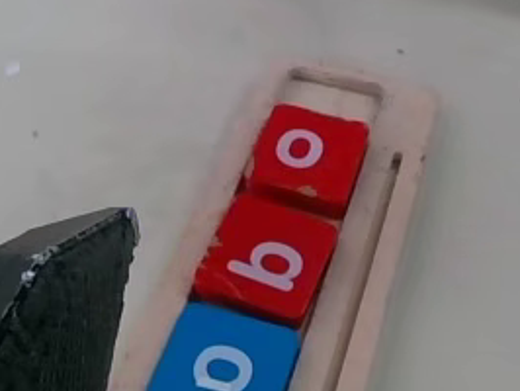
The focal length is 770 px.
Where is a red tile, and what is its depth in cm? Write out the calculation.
Location: (268, 255)
Edge pixels: (214, 242), (322, 278)
Size in the image = √((322 − 214)² + (278 − 242)²) = 114 px
True size ≈ 3.0 cm
Depth = focal length × true size ÷ size in the image = 770 × 3.0 ÷ 114 = 20.3 cm
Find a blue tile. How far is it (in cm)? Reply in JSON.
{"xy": [225, 366], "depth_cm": 18.7}
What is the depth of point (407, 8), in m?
0.285
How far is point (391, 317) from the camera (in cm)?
20.8
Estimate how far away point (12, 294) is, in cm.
7.1
